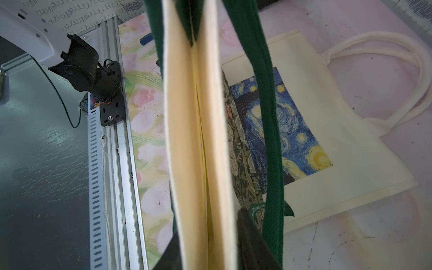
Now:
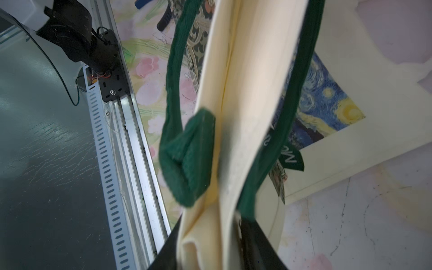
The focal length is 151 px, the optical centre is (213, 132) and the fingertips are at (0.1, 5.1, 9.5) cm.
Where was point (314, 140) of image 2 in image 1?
[286, 183]
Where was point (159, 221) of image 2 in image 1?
[137, 248]
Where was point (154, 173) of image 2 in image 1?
[138, 198]
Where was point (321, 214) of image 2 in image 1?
[288, 256]
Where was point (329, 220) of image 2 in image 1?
[296, 263]
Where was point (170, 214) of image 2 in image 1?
[148, 242]
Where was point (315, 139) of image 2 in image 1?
[287, 181]
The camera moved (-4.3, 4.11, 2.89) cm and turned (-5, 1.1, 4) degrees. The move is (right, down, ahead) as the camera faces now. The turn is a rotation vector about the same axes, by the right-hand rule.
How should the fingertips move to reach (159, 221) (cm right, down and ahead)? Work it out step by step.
In image 1: (137, 248)
Lens distortion: small, but non-square pixels can throw off triangulation
Depth by eye: about 30.6 cm
Right of the camera: about -10.9 cm
Down from the camera: about 17.0 cm
From the fingertips = (right, down, depth) - fingertips = (-10.9, 17.0, 30.6) - (0.1, 5.1, 9.5) = (-11.0, 11.9, 21.1) cm
Would the fingertips close on that exact spot? no
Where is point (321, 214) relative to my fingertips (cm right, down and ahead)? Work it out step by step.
In image 1: (288, 256)
Lens distortion: small
With the camera's turn undone = (288, 256) rotated by (5, -1.1, -4) degrees = (287, 229)
Shift in x = 287 - 321 = -34 px
Pixels from centre = 287 - 213 = 74 px
Depth = (focal length * move right - pixels from centre * move ahead) / shift = (151 * (-4.3) - 74 * 2.89) / (-34) = (-649.3 - 213.86) / (-34) = -863.16 / (-34) = 25.4 cm
Right of the camera: about 18.1 cm
Down from the camera: about 13.0 cm
From the fingertips = (right, down, depth) - fingertips = (18.1, 13.0, 25.4) - (0.1, 5.1, 9.5) = (18.0, 7.9, 15.9) cm
Would the fingertips close on that exact spot? no
